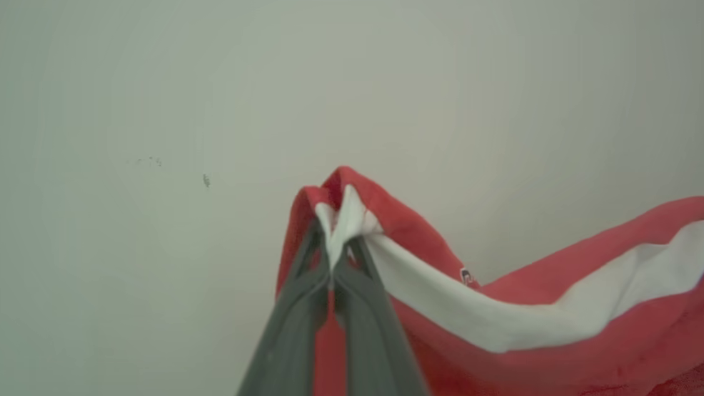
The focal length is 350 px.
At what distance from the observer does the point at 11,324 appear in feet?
0.644

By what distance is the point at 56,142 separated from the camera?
0.208 m

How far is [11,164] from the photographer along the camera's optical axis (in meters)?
0.184

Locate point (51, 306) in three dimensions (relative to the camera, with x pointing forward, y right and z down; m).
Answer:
(0.210, -0.205, 0.073)

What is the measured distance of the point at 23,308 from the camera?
198 mm

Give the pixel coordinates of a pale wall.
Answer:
(83, 86)

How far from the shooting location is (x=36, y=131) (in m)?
0.197

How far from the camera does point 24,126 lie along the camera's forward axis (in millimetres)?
192

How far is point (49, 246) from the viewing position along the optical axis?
20.3cm

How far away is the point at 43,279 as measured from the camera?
0.202 meters
